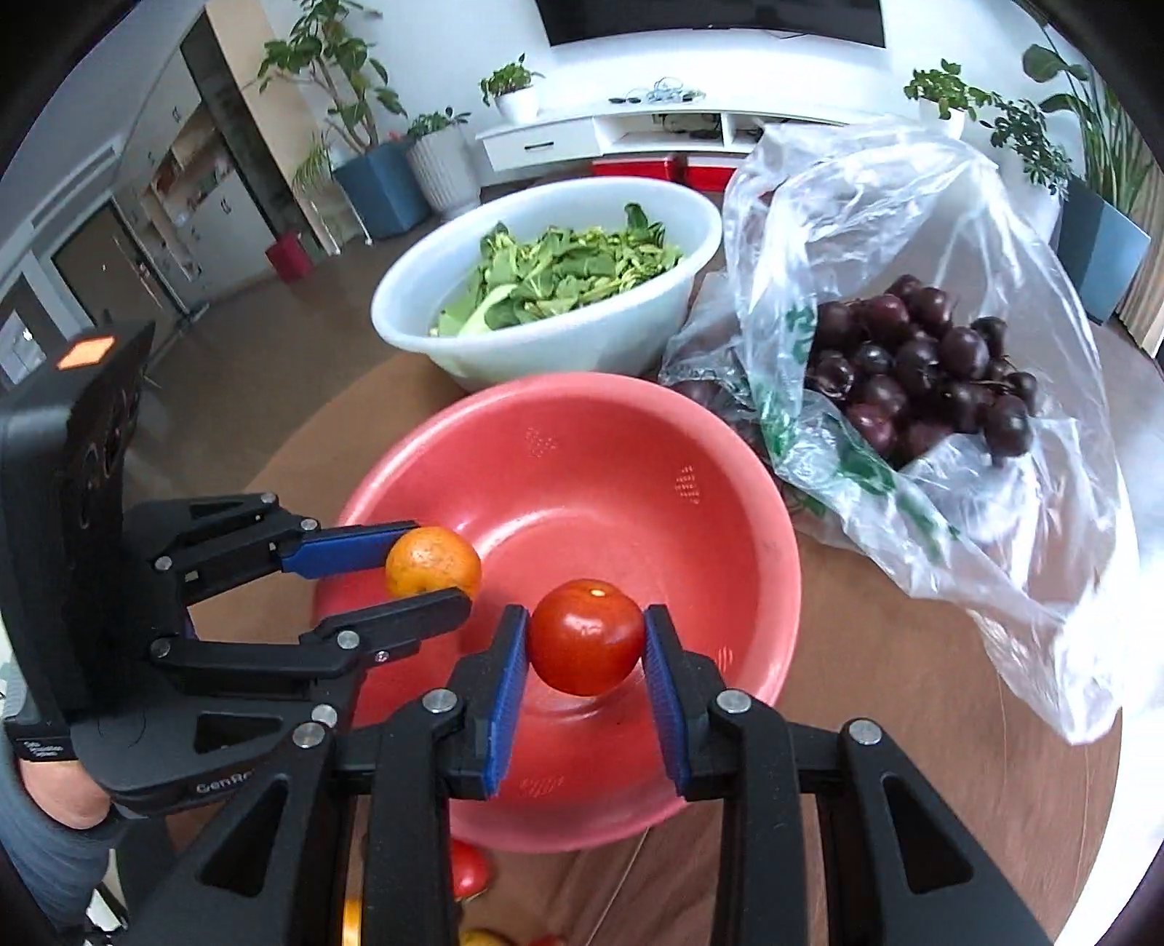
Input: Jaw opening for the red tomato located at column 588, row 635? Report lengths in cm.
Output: I'd put it at 3.0 centimeters.
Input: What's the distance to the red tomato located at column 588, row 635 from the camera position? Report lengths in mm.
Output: Looks like 105 millimeters.
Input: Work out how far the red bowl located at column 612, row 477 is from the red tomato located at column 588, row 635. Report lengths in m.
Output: My estimate is 0.121 meters.
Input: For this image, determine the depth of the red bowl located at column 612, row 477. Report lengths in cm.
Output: Roughly 21.6 centimeters from the viewpoint.
